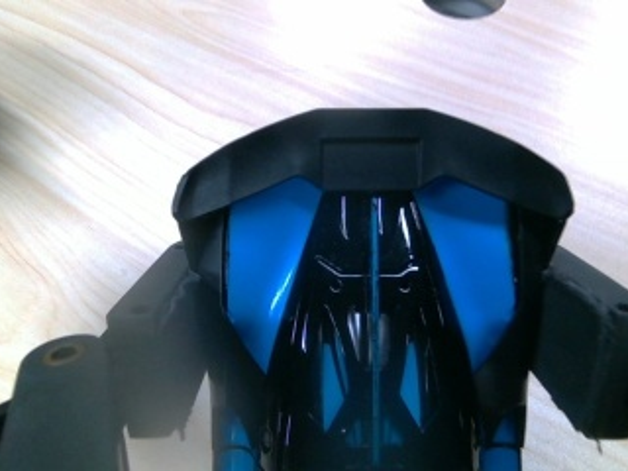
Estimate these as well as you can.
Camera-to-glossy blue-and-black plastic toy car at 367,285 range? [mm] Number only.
77
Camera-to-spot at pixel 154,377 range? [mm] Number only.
66
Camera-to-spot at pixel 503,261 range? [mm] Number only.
75
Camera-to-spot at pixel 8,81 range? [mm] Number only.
238
